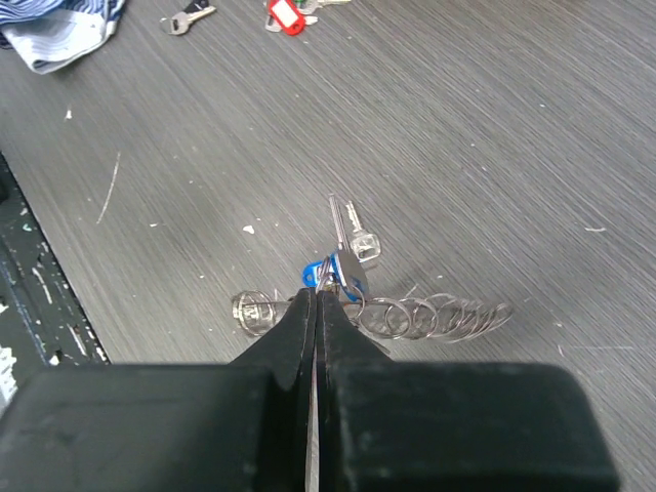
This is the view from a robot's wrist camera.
Determine whether pixel column 460, row 111 is positioned at a distance of less than 200 millimetres from the camera.
No
Can you tell how far pixel column 250, row 129 is from the camera? Give it in mm.
Around 382 millimetres
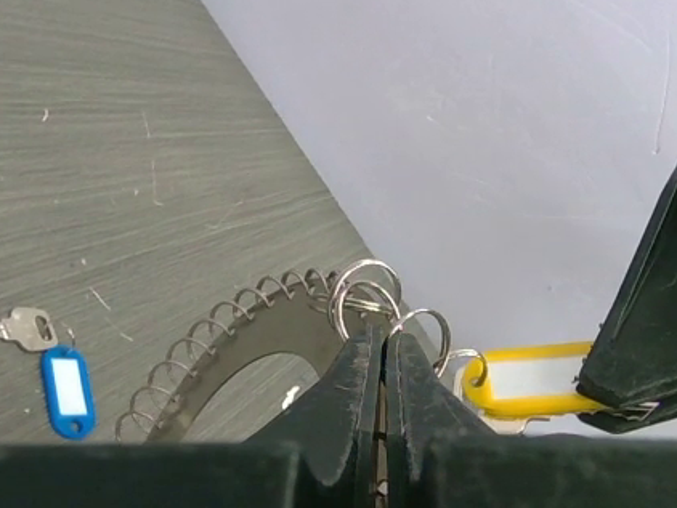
Determine whether pixel column 175, row 44 is positioned at a distance of less than 300 millimetres from the camera.
No
Can you tell how far pixel column 218, row 217 is from the camera? Give it in mm.
Around 512 millimetres
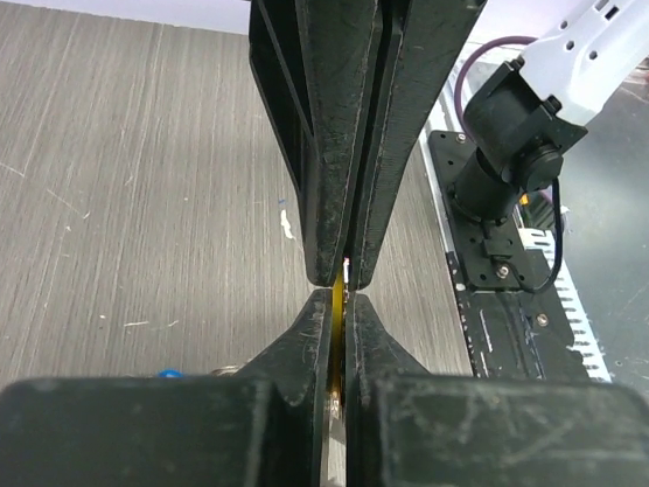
Determine whether pixel column 482, row 329 is positioned at a distance of less than 900 millimetres from the camera.
Yes
Can you tell how far pixel column 86, row 119 is from the camera? Give it in mm.
Around 447 millimetres
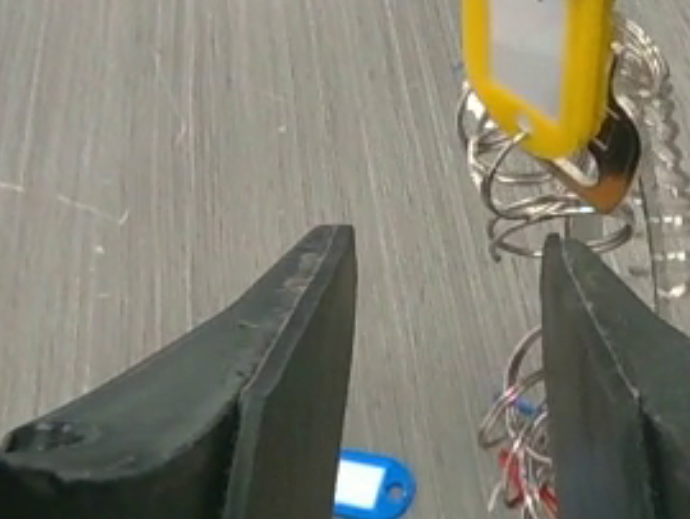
Determine whether pixel column 24, row 277 is positioned at a distance of less than 1000 millimetres from the camera.
Yes
Can you tell how far pixel column 440, row 149 is from the camera? Give it in mm.
Around 425 millimetres
